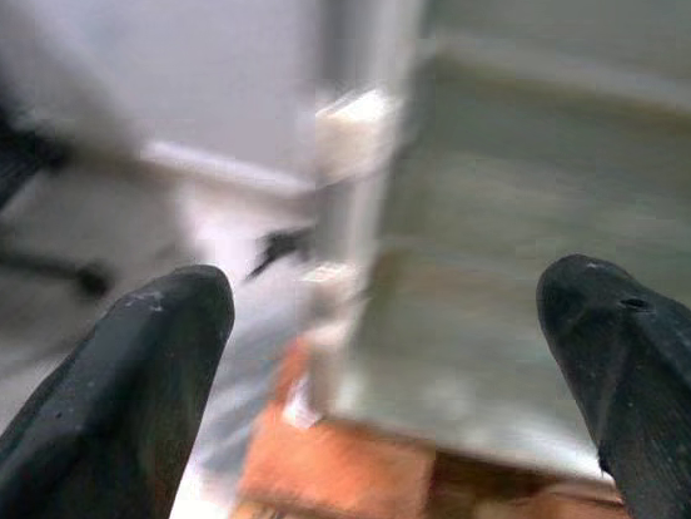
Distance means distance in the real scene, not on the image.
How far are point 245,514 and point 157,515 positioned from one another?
70.2 centimetres

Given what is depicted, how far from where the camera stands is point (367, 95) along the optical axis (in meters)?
0.200

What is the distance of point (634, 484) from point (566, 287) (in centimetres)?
3.3

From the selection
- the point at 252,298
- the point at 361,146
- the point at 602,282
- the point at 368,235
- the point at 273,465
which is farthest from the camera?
the point at 252,298

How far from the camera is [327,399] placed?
52.3cm

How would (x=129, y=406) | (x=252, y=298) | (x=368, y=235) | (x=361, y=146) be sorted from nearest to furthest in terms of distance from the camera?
1. (x=129, y=406)
2. (x=361, y=146)
3. (x=368, y=235)
4. (x=252, y=298)

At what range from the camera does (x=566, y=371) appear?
0.092 metres

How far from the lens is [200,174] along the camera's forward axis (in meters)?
0.943

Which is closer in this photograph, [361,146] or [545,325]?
[545,325]

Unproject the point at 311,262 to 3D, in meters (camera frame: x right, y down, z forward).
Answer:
(-0.020, 0.002, 0.298)

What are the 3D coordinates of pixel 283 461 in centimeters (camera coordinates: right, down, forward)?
(-6.8, 22.4, 56.2)

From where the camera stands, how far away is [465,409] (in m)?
0.552

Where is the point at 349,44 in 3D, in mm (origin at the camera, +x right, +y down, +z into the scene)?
(2, -76, 179)

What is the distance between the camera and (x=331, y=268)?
0.300m

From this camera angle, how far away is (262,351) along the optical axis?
82.6 centimetres

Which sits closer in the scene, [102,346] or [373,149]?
[102,346]

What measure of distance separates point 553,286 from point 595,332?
0.050 feet

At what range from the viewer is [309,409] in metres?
0.564

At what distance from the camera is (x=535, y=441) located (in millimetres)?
539

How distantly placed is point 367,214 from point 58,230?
0.823 meters

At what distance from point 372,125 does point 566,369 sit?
145 millimetres

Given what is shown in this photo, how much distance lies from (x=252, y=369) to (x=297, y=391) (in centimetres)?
23.3

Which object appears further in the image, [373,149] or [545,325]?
[373,149]
